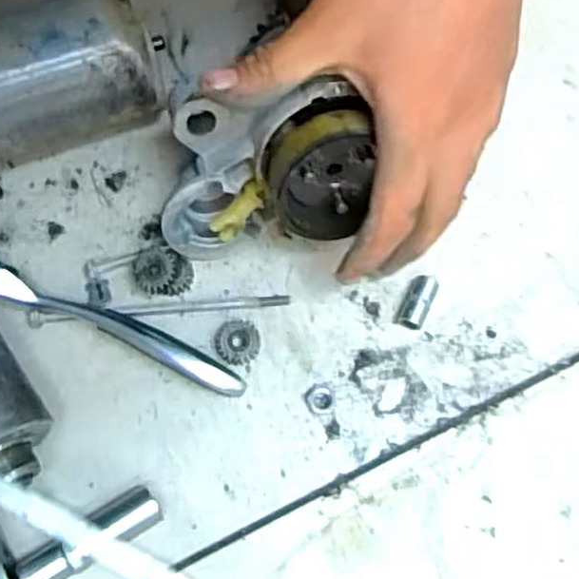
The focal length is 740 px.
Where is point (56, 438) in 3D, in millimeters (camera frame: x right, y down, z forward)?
(-110, 70, 338)

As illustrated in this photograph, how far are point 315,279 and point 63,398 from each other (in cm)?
13.6

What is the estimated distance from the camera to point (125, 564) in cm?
31.8

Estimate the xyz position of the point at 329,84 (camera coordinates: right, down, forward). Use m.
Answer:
(0.016, -0.084, 0.306)

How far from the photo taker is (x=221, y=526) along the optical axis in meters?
0.331

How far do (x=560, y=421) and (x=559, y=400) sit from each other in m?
0.010

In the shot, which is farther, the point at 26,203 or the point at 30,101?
the point at 26,203

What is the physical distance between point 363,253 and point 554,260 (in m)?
0.130

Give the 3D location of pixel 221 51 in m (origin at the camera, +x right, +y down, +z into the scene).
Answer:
(-0.038, -0.132, 0.412)

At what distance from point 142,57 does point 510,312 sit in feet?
0.711

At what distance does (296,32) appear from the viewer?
282mm

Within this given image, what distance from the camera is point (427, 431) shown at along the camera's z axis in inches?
13.86

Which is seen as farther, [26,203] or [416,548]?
[26,203]

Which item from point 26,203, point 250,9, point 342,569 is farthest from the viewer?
point 250,9

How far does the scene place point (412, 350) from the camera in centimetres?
36.4

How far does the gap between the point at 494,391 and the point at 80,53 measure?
25.1cm

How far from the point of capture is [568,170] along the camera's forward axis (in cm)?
40.0

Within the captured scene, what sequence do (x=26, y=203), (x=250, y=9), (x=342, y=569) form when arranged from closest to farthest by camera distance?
(x=342, y=569) < (x=26, y=203) < (x=250, y=9)

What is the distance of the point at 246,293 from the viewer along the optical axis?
0.368m

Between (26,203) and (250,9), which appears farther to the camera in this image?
(250,9)

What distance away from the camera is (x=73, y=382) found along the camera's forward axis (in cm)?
34.8

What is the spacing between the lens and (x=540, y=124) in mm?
408

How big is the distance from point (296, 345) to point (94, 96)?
0.497ft
